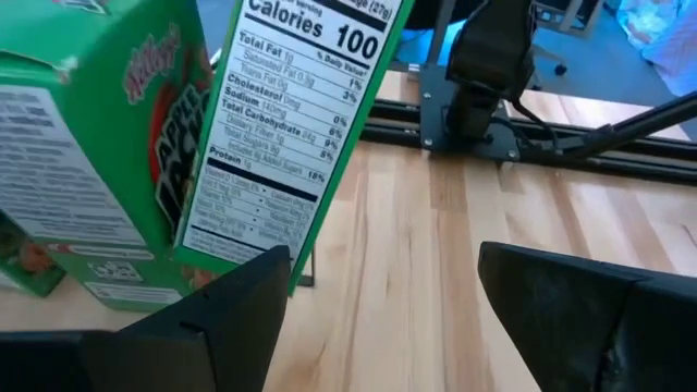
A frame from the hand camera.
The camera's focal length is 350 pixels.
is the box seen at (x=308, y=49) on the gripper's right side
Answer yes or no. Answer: No
